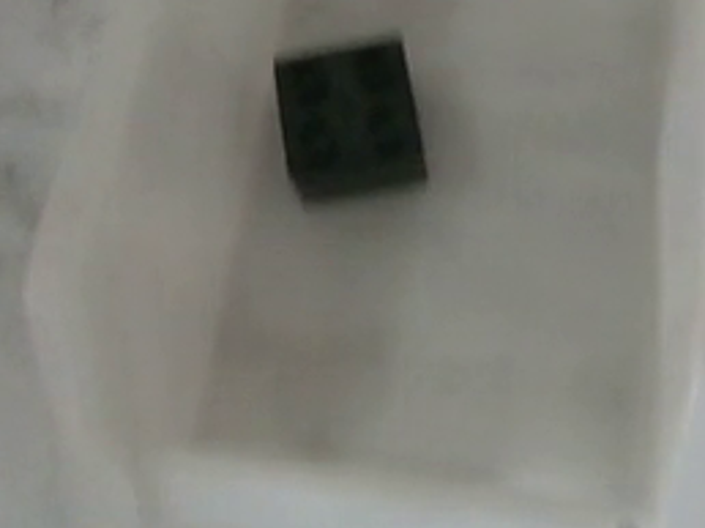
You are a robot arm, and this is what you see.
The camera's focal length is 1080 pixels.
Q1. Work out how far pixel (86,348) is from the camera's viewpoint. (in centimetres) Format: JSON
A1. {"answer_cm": 19.3}

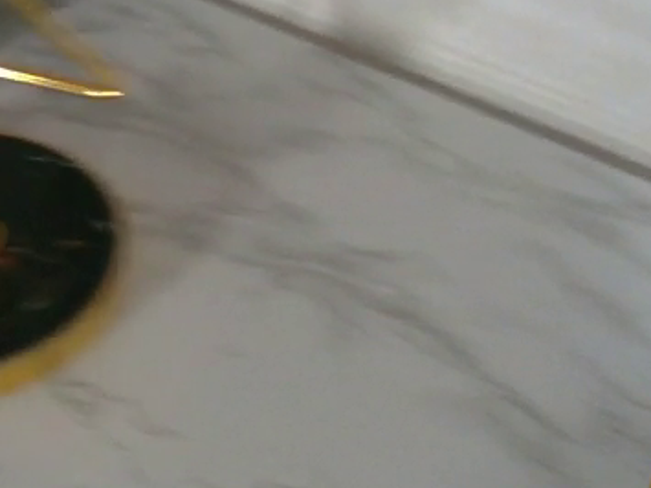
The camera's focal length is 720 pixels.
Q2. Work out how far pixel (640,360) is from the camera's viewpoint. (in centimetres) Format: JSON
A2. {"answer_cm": 39.2}

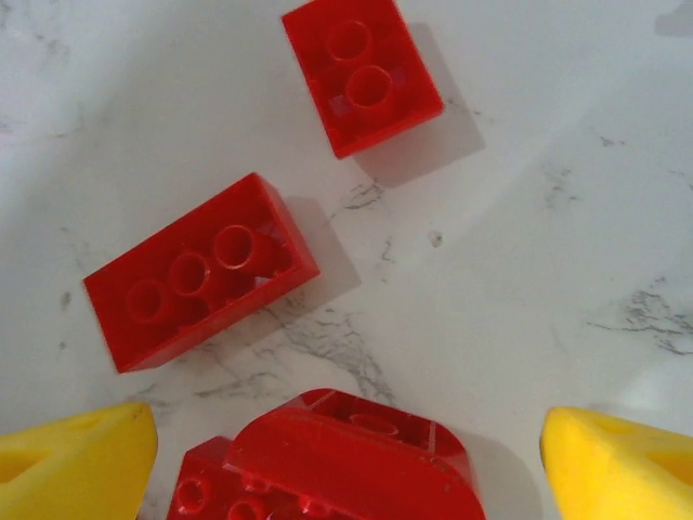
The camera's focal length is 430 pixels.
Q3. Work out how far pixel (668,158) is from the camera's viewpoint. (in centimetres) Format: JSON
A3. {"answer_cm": 11.9}

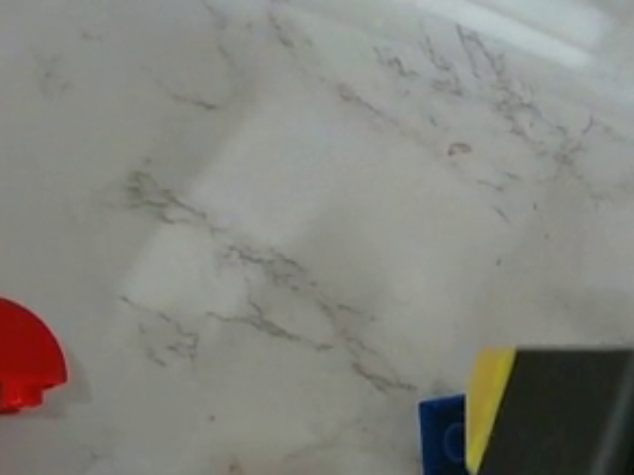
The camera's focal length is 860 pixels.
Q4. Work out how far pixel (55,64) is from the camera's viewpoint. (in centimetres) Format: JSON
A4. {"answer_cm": 25.8}

